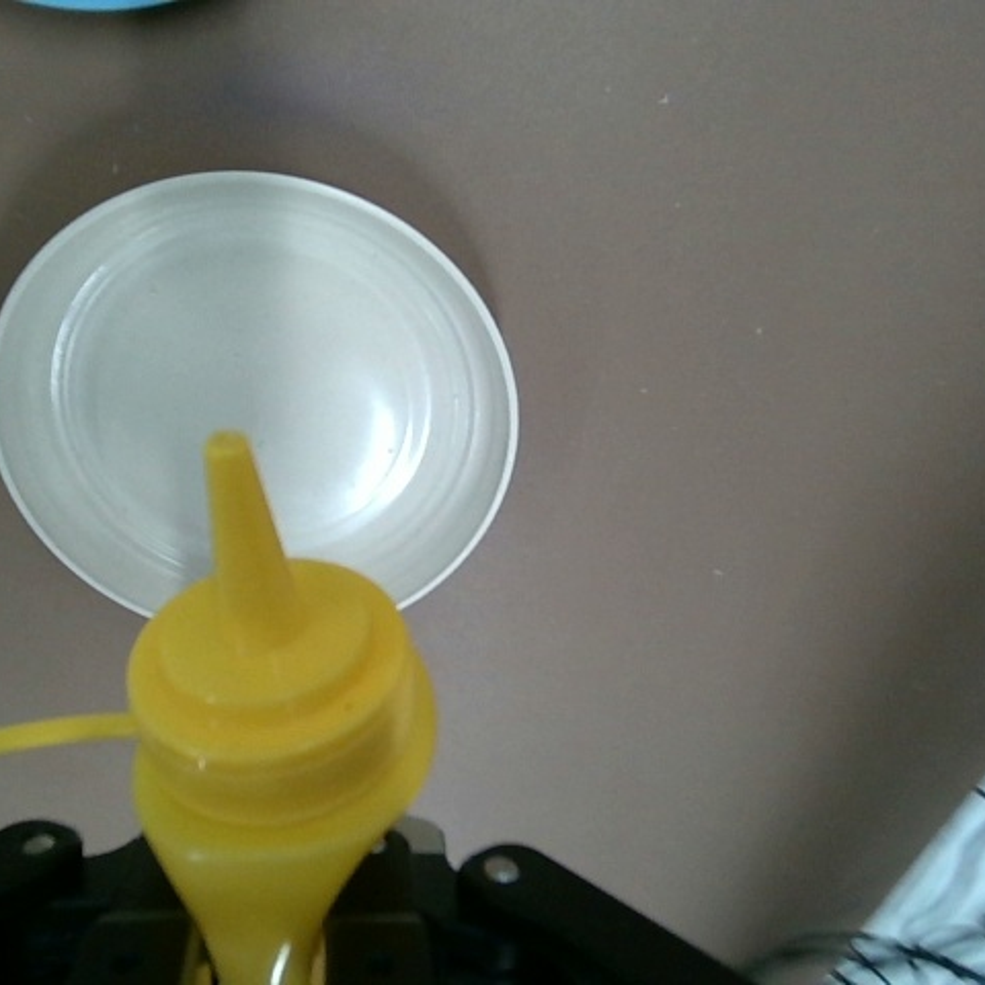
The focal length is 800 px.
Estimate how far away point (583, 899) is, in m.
0.103
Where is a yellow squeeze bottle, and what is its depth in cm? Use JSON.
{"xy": [282, 706], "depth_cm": 9.7}
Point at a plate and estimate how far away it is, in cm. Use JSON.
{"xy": [263, 306], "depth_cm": 29.4}
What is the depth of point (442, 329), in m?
0.294
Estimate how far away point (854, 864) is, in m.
0.495
